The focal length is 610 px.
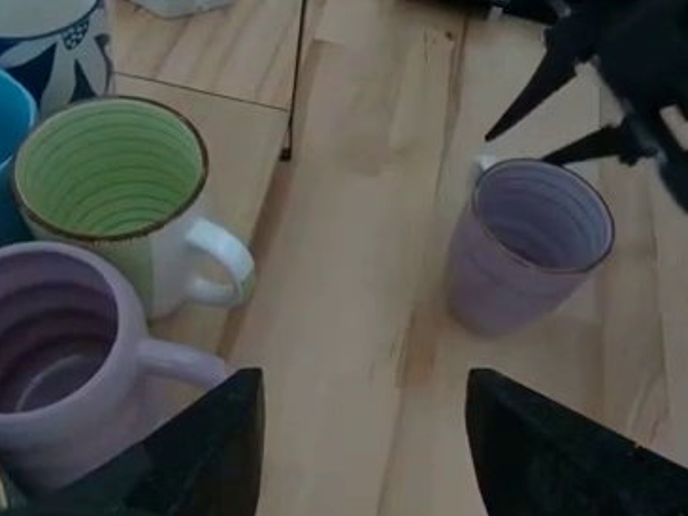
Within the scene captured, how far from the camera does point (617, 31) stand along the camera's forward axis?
1.109 feet

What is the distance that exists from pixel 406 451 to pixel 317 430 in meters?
0.057

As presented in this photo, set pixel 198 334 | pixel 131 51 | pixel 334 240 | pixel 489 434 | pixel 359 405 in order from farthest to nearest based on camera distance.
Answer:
pixel 131 51
pixel 334 240
pixel 359 405
pixel 198 334
pixel 489 434

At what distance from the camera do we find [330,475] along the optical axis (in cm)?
36.0

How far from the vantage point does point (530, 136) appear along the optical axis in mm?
563

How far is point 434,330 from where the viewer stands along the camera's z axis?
0.431 m

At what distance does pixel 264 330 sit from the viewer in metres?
0.409

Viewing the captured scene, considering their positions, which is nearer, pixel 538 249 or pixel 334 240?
pixel 538 249

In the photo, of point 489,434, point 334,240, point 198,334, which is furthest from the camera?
point 334,240

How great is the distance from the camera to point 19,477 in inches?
8.81

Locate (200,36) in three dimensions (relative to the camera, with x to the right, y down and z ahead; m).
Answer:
(-0.133, -0.204, 0.570)

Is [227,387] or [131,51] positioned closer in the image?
[227,387]

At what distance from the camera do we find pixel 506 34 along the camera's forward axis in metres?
0.645

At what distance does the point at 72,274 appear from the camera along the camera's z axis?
0.249 m

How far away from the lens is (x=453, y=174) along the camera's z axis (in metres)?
0.521

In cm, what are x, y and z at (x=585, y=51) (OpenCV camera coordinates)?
(14.5, -12.4, 38.1)

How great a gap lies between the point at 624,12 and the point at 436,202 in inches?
7.65

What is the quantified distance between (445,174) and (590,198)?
0.508ft

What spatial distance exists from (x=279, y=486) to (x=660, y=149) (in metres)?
0.297

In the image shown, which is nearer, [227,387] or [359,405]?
[227,387]

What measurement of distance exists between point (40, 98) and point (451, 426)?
314mm

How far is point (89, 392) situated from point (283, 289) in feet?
0.734

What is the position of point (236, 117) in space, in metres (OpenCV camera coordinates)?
(-0.080, -0.103, 0.454)
